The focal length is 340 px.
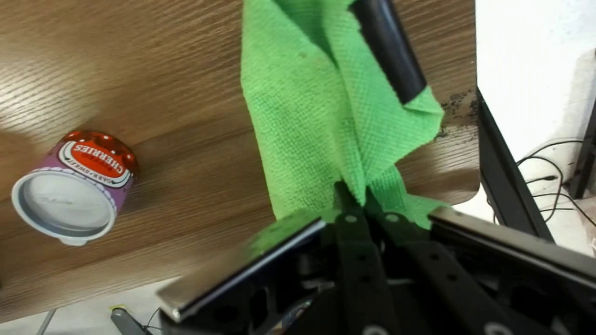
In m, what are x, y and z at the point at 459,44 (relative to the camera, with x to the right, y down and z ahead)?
(0.111, -0.086, 0.235)

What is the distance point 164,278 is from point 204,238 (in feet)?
0.265

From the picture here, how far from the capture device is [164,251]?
0.352 m

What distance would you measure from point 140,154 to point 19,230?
0.165m

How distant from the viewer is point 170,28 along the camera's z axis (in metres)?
0.225

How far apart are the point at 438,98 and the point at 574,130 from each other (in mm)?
1135

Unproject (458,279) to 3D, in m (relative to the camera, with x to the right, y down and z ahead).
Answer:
(0.040, 0.028, 0.086)

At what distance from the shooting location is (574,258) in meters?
0.096

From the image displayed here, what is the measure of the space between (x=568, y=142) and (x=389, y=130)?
1273 mm

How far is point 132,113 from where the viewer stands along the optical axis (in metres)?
0.260

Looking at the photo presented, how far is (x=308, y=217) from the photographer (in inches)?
5.04

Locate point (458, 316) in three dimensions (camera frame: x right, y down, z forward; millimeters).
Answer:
(35, 32, 74)

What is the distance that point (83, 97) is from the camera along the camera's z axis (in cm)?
25.2

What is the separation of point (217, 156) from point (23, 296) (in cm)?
31.3

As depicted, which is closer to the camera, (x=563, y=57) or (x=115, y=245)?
(x=115, y=245)

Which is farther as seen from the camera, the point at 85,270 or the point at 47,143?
the point at 85,270

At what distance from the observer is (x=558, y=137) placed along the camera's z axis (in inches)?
43.33

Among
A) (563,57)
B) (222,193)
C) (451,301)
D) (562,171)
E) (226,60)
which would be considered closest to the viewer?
(451,301)

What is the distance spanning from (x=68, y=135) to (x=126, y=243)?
0.130 metres

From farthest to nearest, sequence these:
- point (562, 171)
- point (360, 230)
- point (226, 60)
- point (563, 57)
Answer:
point (562, 171)
point (563, 57)
point (226, 60)
point (360, 230)

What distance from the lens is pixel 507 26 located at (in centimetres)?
89.8

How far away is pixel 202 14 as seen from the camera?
22.1 cm

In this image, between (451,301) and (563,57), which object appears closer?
(451,301)
